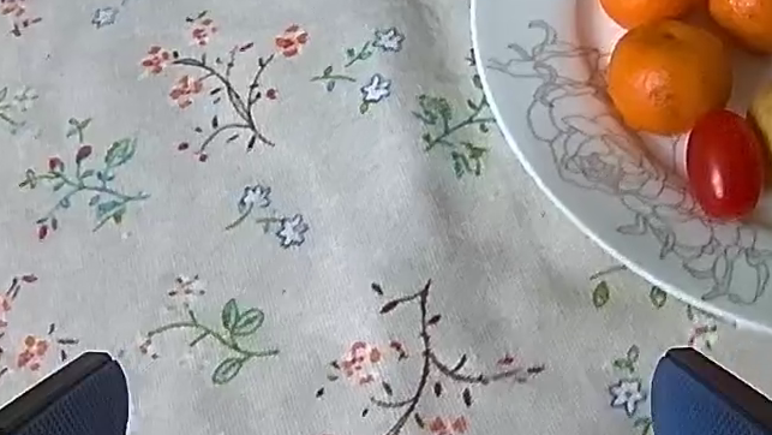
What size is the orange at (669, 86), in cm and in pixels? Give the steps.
True size: about 3.0 cm
Opposite edges: (669, 21), (669, 133)
Size in pixels = 133 - 21 = 112 px
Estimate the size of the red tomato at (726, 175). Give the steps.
True size: about 2.8 cm
Opposite edges: (726, 108), (726, 220)
Size in pixels = 220 - 108 = 112 px
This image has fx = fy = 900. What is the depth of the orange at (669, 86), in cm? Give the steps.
Distance = focal length * true size / size in pixels = 900 * 3.0 / 112 = 24.1 cm
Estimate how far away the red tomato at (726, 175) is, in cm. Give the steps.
Distance = focal length * true size / size in pixels = 900 * 2.8 / 112 = 22.5 cm
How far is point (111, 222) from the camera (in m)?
0.252
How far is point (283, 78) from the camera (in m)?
0.270
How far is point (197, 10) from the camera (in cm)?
29.4
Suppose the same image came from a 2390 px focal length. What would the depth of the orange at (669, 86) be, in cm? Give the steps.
Distance = focal length * true size / size in pixels = 2390 * 3.0 / 112 = 64.0 cm
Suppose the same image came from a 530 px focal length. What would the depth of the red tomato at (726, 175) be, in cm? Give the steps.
Distance = focal length * true size / size in pixels = 530 * 2.8 / 112 = 13.2 cm
